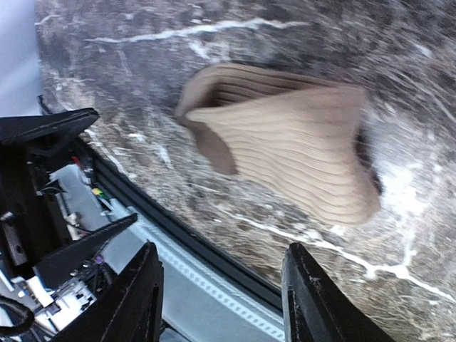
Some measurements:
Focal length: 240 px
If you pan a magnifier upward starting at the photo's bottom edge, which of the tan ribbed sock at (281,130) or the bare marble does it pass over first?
The tan ribbed sock.
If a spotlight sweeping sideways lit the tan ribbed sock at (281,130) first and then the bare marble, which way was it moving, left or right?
Left.
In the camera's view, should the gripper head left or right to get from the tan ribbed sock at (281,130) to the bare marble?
Left.
